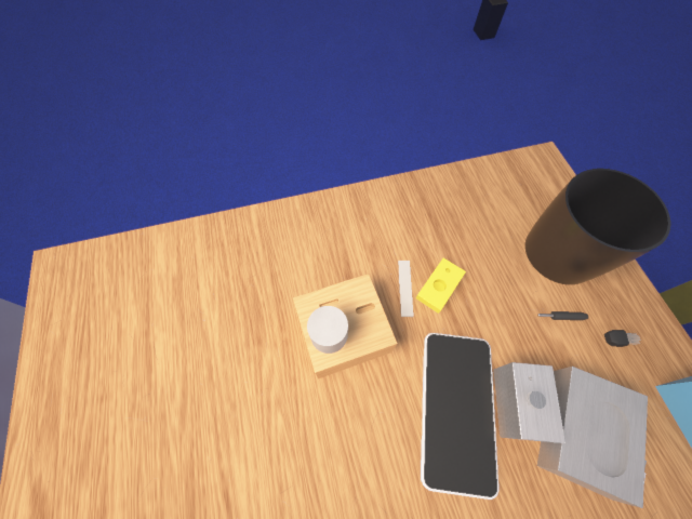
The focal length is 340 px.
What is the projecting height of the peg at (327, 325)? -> 3.8 centimeters
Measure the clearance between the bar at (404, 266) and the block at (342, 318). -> 2.7 centimeters
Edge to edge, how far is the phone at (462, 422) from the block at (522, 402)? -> 0.4 centimeters
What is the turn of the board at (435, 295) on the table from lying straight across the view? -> 53°
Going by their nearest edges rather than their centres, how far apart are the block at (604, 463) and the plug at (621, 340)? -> 5.5 centimeters
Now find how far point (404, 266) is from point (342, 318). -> 14.9 centimeters
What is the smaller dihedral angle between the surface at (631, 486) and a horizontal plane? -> 0°
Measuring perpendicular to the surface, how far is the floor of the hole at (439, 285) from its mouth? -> 0.9 centimeters
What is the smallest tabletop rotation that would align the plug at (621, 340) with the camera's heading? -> 88°
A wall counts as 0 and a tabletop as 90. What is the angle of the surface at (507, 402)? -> 0°
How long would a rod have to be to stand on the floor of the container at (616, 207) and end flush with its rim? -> 10.3 centimeters
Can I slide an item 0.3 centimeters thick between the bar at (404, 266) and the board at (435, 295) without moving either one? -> Yes
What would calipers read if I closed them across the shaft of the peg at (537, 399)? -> 1.6 centimeters
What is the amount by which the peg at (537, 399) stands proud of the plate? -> 0.7 centimeters
